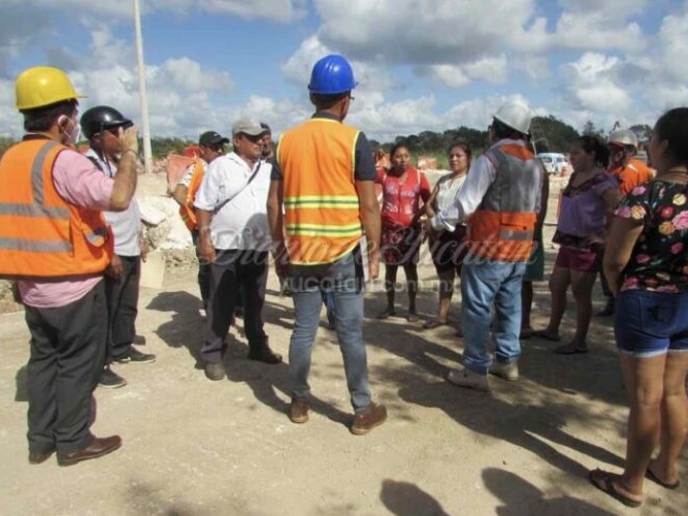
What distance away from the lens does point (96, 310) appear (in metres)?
2.92

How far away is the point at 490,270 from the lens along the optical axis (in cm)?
357

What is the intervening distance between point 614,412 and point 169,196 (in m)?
11.3

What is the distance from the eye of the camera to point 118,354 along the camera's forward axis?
4.36 m

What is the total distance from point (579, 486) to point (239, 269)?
9.25ft

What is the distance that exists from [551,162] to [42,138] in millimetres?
33833

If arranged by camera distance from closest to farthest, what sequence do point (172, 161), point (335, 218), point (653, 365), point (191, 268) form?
point (653, 365) → point (335, 218) → point (191, 268) → point (172, 161)

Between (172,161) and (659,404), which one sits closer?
(659,404)

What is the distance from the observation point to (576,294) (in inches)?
167

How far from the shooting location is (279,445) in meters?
3.11

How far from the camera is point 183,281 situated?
7.58 m

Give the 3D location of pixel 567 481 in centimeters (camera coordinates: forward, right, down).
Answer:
(269, 121, 121)

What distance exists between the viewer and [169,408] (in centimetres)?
361

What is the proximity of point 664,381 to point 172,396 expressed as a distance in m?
3.17

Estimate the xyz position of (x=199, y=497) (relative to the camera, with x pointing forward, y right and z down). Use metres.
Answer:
(2.64, -0.74, 1.23)

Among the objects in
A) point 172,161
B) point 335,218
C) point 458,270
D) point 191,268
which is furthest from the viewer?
point 172,161

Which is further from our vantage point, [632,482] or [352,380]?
[352,380]

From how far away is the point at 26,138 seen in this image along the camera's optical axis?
2.74 meters

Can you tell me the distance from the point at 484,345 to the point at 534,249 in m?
1.24

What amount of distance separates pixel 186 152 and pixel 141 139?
9.70 ft

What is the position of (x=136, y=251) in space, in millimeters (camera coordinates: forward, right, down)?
(4135, -1659, -54)

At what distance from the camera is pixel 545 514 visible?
244 cm

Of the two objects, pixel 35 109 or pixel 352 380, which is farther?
pixel 352 380
